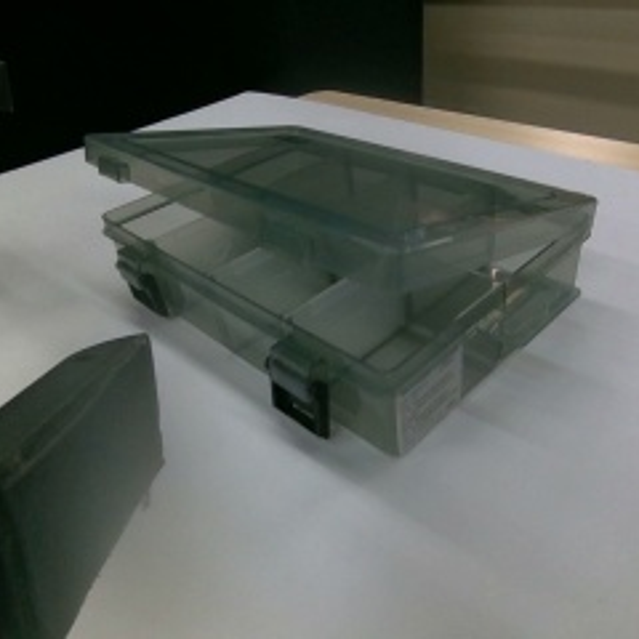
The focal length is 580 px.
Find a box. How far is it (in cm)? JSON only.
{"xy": [342, 251], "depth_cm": 16.6}
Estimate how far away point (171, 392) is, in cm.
23.5
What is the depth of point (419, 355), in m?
0.179
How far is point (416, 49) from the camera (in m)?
1.319
